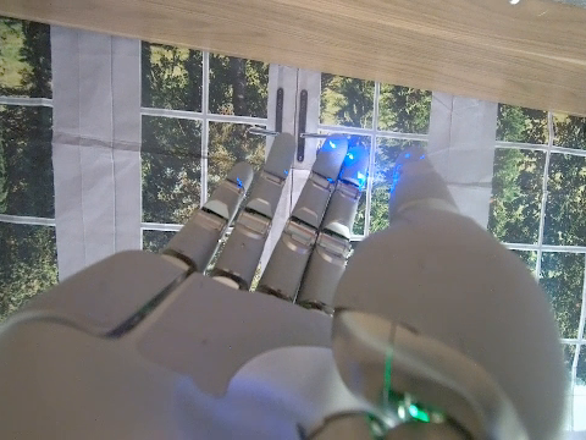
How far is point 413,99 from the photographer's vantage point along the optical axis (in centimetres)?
55.4

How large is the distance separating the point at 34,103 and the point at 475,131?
33.07 inches

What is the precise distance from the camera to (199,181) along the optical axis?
0.526 meters

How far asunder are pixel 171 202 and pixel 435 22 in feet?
1.609

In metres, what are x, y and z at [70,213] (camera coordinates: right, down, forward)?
(-0.415, -0.011, 0.513)

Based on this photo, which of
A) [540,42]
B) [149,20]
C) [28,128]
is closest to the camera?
[540,42]

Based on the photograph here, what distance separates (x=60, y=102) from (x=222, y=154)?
0.292 metres

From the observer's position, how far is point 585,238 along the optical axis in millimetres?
608

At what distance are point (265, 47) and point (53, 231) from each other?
0.495 meters

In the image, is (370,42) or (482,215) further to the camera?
(482,215)

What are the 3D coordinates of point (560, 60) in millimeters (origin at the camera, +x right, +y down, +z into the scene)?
(393, -215, 406)

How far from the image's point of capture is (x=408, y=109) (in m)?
0.554

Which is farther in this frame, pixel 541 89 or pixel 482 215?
pixel 482 215

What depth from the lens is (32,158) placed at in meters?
0.501

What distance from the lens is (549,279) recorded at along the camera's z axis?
60.3cm

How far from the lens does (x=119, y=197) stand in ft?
1.698

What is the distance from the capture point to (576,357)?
0.616 metres

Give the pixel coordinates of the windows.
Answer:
(206, 136)
